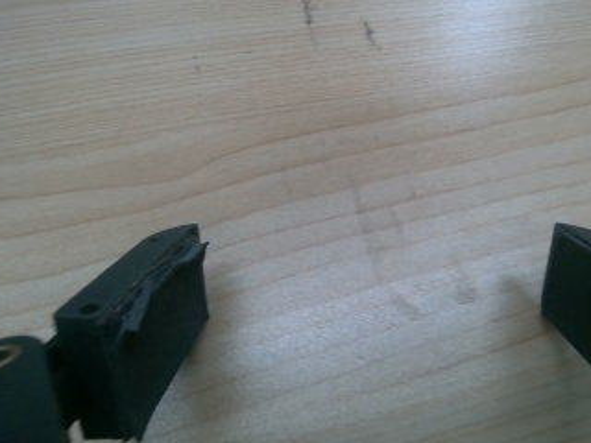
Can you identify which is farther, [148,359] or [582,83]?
[582,83]

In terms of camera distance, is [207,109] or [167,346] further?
[207,109]

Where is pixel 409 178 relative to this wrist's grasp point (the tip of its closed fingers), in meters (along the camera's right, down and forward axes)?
(0.013, -0.019, 0.006)

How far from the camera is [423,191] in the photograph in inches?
4.50

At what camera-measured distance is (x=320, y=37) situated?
0.147 meters

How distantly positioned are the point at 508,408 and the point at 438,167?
2.65 inches

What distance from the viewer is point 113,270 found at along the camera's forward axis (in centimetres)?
7.4

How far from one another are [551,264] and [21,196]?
0.141m

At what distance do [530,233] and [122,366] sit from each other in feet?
0.338

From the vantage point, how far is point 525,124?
4.86 inches

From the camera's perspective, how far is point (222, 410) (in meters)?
0.092

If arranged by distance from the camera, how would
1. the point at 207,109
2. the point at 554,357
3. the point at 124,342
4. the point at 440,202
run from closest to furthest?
the point at 124,342 < the point at 554,357 < the point at 440,202 < the point at 207,109

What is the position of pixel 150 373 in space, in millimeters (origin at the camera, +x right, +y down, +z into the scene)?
(-25, 26, 71)

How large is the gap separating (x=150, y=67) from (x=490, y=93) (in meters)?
0.118

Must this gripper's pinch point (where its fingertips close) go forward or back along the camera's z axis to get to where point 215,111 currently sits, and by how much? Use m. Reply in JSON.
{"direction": "forward", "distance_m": 0.022}

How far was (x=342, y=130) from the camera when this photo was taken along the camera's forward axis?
0.127 meters

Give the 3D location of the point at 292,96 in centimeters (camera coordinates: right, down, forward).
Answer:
(-0.1, -4.2, 13.4)

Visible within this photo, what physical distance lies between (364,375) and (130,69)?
0.127m

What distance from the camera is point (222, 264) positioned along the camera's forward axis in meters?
0.108

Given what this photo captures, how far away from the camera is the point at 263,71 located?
5.53 inches

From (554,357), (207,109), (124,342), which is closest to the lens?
(124,342)

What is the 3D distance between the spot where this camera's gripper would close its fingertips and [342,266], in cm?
1.1

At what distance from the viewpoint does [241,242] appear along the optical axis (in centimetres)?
11.1

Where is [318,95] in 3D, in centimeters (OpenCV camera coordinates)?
(0.8, -4.3, 13.4)

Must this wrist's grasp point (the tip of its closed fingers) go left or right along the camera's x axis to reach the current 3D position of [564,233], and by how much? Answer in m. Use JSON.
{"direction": "right", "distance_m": 0.035}

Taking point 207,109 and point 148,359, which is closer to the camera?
point 148,359
